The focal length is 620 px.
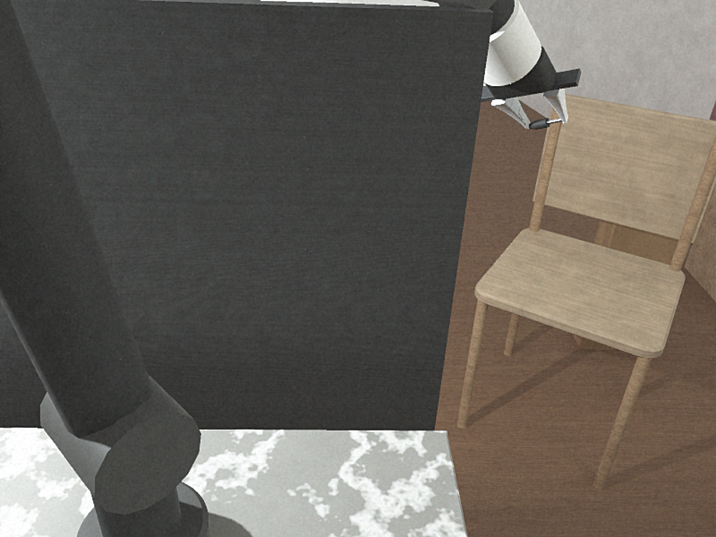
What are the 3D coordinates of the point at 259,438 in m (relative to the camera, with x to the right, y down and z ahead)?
(-0.094, 0.163, 0.596)

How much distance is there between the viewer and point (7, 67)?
26.1 centimetres

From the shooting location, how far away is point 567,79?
0.601 meters

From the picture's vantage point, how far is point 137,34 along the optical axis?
0.502m

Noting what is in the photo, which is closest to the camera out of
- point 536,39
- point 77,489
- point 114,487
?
point 114,487

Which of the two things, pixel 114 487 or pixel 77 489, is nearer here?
pixel 114 487

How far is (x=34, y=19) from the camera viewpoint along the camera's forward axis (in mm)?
493

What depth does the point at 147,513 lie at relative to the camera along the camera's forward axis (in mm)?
429

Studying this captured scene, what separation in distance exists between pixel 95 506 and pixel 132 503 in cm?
5.0

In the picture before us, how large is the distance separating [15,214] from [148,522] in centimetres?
24.9

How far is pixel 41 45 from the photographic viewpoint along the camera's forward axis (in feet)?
1.653

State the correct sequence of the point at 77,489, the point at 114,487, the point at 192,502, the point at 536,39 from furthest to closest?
1. the point at 536,39
2. the point at 77,489
3. the point at 192,502
4. the point at 114,487

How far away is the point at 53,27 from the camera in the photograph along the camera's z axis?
1.631ft

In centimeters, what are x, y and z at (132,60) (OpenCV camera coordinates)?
(-18.5, -17.1, 51.2)

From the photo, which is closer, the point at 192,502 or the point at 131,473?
the point at 131,473

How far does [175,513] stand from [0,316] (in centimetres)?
32.6

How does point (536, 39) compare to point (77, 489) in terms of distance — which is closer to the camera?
point (77, 489)

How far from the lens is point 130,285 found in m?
0.627

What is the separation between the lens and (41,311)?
319mm

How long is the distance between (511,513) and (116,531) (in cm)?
128.3

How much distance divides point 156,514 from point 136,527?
0.015 meters

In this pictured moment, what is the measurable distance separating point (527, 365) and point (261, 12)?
5.578 ft

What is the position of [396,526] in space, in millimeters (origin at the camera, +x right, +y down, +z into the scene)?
(32, 215, 520)
